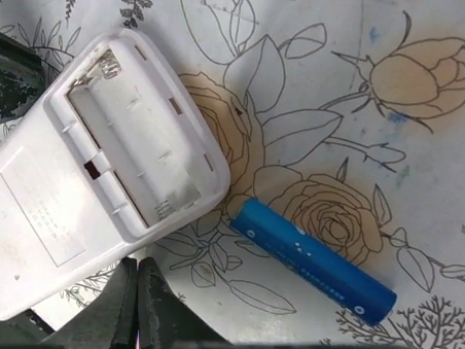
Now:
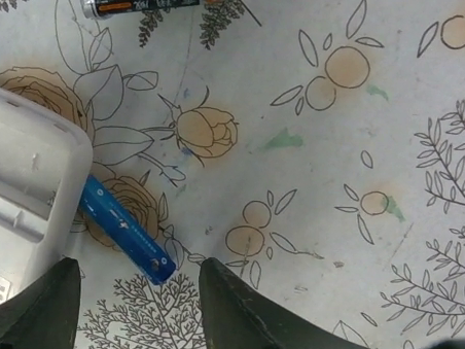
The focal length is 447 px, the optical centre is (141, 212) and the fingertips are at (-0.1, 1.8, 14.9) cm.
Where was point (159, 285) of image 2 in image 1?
[404, 316]
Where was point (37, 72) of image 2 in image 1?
[182, 79]
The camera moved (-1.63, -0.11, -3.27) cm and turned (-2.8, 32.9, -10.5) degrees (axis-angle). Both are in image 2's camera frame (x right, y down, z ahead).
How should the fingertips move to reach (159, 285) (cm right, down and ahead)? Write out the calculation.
Match in image 1: (404, 316)
Lens distortion: small
Corrected for the turn = (404, 316) rotated by (2.8, -32.9, 10.5) degrees = (105, 299)
Disparity in x = 105 - 159 = -54 px
Pixels from centre = 105 - 141 = -36 px
Depth = (focal length * move right - pixels from centre * move ahead) / disparity = (447 * (-1.63) - (-36) * (-3.27)) / (-54) = (-728.61 - 117.72) / (-54) = -846.33 / (-54) = 15.7 cm
Right of the camera = (x - centre x) * depth / focal length = (159 - 141) * 15.7 / 447 = 0.6 cm
Down from the camera = (y - centre y) * depth / focal length = (285 - 212) * 15.7 / 447 = 2.6 cm
From the fingertips = (right, down, depth) - fingertips = (0.6, 2.6, 15.7) - (-0.1, 1.8, 14.9) = (0.7, 0.8, 0.8) cm
Between the fingers? maybe
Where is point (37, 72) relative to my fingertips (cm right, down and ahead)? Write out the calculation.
Match in image 1: (182, 79)
Lens distortion: small
Corrected for the turn = (182, 79) rotated by (2.8, -32.9, 10.5) degrees = (-62, 24)
Disparity in x = -62 - 37 = -99 px
Pixels from centre = -62 - 141 = -203 px
Depth = (focal length * move right - pixels from centre * move ahead) / disparity = (447 * (-1.63) - (-203) * (-3.27)) / (-99) = (-728.61 - 663.81) / (-99) = -1392.42 / (-99) = 14.1 cm
Right of the camera = (x - centre x) * depth / focal length = (37 - 141) * 14.1 / 447 = -3.3 cm
Down from the camera = (y - centre y) * depth / focal length = (72 - 212) * 14.1 / 447 = -4.4 cm
From the fingertips = (right, down, depth) - fingertips = (-3.3, -4.4, 14.1) - (-0.1, 1.8, 14.9) = (-3.2, -6.2, -0.8) cm
Between the fingers? no
